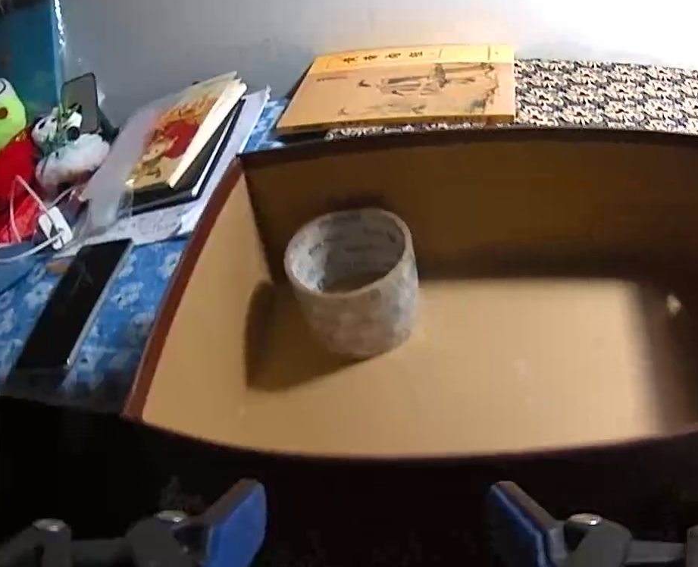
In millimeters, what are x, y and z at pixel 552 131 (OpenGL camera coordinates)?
(117, 92, -307)

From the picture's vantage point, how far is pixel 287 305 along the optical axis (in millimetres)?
393

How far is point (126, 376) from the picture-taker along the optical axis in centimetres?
40.5

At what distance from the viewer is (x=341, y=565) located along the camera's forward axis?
262 mm

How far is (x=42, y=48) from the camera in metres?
0.647

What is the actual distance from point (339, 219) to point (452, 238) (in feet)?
0.253

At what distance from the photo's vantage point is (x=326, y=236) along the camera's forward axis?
0.374 m

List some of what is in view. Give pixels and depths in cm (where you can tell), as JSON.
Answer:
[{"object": "brown cardboard box", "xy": [514, 186], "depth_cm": 33.8}, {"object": "phone", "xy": [74, 307], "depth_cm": 46.5}, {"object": "yellow book", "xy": [408, 87], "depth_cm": 57.7}, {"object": "printed tape roll", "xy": [355, 284]}]

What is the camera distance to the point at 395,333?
0.343 meters

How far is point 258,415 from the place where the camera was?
1.101 ft

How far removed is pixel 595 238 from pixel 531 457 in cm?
21.7

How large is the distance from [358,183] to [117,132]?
0.485 m

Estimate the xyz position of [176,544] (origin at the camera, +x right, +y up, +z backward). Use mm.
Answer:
(-30, -43, -85)

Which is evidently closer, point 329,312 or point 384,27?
point 329,312

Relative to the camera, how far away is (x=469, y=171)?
13.33 inches

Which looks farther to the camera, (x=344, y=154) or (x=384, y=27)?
(x=384, y=27)

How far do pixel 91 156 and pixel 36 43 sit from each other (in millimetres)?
228

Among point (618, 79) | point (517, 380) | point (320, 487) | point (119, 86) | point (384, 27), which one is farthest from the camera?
point (119, 86)
